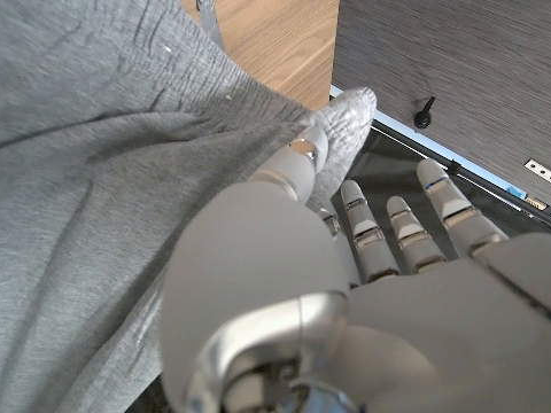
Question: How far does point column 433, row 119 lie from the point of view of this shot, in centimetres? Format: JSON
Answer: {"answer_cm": 120.1}

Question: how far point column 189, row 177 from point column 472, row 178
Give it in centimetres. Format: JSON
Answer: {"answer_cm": 68.0}

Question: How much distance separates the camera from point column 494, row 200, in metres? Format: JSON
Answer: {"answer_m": 0.535}

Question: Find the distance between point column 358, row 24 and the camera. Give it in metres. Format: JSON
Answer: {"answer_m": 1.257}

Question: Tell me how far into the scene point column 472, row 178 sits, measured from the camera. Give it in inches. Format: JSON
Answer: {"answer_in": 22.5}

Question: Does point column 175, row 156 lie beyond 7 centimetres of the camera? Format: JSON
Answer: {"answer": true}

